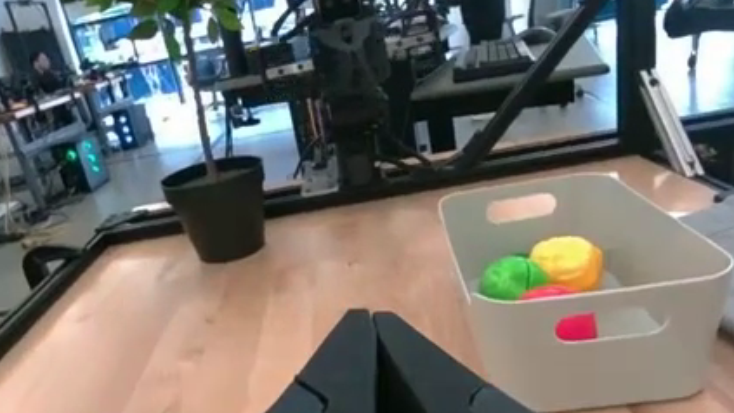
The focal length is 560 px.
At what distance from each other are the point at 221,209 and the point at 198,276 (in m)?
0.079

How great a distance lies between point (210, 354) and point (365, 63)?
302mm

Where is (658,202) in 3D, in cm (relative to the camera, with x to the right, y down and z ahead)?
(30.2, -0.3, 60.7)

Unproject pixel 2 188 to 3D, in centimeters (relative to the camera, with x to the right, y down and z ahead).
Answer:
(-285.5, -14.7, 419.1)

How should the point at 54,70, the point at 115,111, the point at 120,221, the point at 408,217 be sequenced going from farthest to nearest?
the point at 115,111 → the point at 54,70 → the point at 120,221 → the point at 408,217

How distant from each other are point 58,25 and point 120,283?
522.0 cm

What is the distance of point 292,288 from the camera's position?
1.782ft

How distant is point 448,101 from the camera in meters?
1.098

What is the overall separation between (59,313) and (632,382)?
0.541m

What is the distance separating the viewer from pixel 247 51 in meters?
1.223

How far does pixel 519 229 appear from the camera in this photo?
0.479 m

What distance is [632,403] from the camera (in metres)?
0.327

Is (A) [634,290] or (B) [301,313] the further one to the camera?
(B) [301,313]

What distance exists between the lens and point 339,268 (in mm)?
571

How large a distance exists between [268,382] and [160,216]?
0.460m

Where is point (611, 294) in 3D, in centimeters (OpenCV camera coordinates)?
(12.4, 4.5, 29.4)

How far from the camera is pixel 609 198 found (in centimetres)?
44.7

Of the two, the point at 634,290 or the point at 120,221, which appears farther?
the point at 120,221

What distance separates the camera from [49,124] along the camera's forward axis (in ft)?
15.034

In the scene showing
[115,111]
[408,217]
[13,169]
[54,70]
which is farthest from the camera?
[115,111]

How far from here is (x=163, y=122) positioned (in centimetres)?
524.9

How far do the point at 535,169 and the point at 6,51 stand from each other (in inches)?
194.47
